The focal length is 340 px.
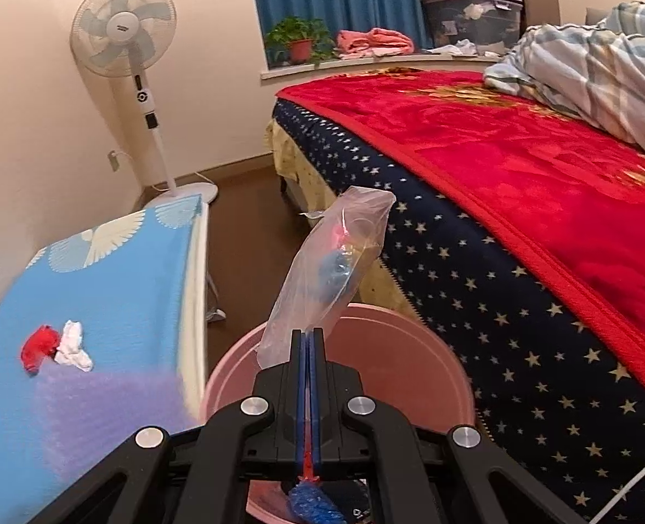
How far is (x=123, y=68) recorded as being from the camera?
3.405 feet

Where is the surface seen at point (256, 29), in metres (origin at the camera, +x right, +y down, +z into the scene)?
(-0.299, -1.113, 1.311)

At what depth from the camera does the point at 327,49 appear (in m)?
1.659

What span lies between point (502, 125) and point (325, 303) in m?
0.436

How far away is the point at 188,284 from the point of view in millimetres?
422

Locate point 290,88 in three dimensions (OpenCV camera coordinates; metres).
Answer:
(-0.107, -0.609, 1.070)

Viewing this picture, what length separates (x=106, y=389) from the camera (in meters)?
0.291

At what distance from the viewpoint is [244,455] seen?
6.6 centimetres

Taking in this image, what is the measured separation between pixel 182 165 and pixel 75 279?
4.005 feet

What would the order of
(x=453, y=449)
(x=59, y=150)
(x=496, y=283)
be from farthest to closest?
1. (x=59, y=150)
2. (x=496, y=283)
3. (x=453, y=449)

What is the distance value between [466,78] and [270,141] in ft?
2.423

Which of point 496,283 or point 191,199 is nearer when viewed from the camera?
point 496,283

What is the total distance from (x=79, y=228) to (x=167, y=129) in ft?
2.585

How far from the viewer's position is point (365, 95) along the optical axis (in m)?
0.689

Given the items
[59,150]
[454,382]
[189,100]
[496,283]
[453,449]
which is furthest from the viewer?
[189,100]

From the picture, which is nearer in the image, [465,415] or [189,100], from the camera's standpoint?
[465,415]

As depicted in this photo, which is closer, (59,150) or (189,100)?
(59,150)

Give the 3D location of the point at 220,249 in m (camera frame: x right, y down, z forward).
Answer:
(-0.358, -0.043, 1.154)

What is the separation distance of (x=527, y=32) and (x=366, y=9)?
166.8cm

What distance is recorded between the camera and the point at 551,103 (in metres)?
0.553

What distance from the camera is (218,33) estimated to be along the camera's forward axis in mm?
1264

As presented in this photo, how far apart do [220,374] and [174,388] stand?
0.163ft

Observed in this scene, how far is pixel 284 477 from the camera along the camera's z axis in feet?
0.219
